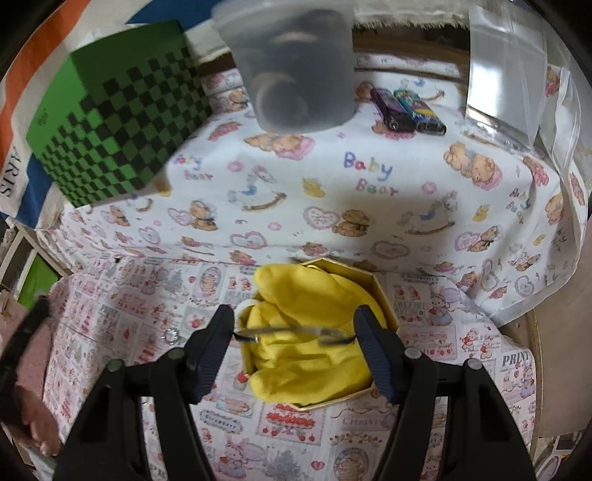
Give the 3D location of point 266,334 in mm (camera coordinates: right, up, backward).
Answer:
(-23, -67, -171)

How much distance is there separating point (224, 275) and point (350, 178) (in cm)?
18.0

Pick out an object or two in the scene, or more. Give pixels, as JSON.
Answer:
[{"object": "thin silver bangle", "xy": [292, 330]}]

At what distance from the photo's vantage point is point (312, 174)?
13.8 centimetres

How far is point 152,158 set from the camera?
143 millimetres

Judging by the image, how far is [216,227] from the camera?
0.655 ft

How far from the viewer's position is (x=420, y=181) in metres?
0.120

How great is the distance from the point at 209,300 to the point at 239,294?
0.122 feet

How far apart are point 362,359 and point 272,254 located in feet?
0.424

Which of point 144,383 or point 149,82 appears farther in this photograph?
point 149,82

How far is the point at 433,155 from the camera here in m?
0.109

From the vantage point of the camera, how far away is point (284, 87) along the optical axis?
0.113 meters

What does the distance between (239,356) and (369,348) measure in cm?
14.3

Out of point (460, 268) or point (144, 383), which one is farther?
point (460, 268)

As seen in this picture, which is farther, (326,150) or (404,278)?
(404,278)

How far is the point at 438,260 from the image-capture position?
7.03 inches

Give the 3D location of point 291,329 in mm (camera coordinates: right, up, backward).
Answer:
(-3, -63, -174)

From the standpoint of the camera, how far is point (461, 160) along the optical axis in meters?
0.103
